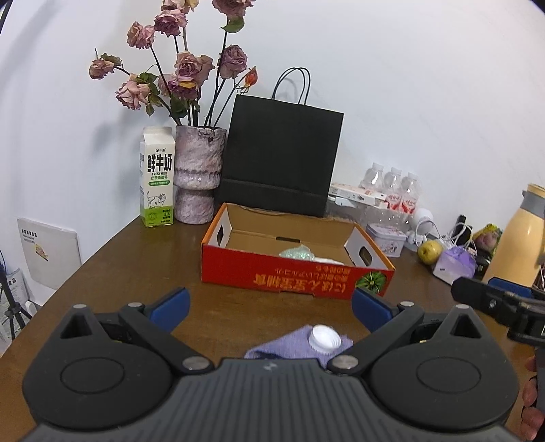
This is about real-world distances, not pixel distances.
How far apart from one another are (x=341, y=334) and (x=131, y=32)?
27.51 inches

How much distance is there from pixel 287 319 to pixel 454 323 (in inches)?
12.08

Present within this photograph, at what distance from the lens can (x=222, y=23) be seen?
0.524 m

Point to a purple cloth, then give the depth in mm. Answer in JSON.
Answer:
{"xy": [293, 345], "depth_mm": 278}

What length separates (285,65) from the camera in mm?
579

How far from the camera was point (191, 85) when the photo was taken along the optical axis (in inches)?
16.41

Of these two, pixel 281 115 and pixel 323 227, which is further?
pixel 323 227

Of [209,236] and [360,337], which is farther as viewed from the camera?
[209,236]

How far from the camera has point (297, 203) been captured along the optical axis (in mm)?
598

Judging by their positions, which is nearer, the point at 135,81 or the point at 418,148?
the point at 135,81

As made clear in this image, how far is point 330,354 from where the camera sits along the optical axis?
0.273 m

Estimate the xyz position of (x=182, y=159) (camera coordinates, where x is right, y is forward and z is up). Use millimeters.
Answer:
(-203, 547, 155)

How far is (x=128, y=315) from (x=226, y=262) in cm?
30.6

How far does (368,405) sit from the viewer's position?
4.2cm

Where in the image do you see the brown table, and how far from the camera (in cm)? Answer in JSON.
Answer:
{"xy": [112, 271], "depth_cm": 37.5}

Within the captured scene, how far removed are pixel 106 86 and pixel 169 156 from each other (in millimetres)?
391

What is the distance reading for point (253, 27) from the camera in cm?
53.4

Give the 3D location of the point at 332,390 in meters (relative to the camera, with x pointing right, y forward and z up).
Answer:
(0.014, 0.048, -0.038)

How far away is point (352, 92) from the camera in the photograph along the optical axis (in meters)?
0.605
